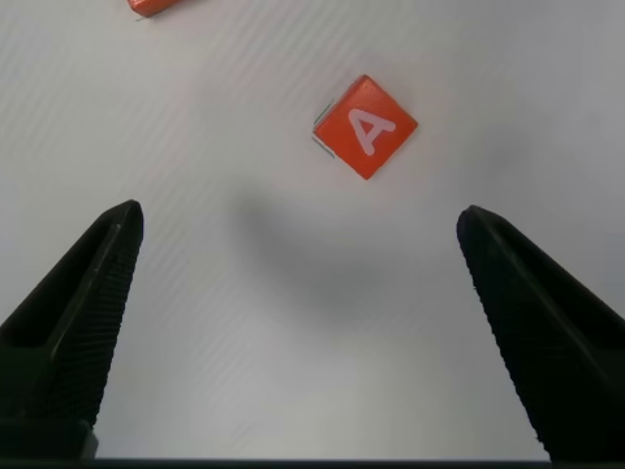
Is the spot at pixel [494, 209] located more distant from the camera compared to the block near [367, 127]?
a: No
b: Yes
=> b
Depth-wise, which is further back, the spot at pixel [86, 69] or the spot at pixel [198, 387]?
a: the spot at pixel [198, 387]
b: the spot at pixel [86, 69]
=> a
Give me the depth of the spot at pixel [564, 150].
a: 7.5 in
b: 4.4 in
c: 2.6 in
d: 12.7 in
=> a
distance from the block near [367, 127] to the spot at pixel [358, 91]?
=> 0.5 in
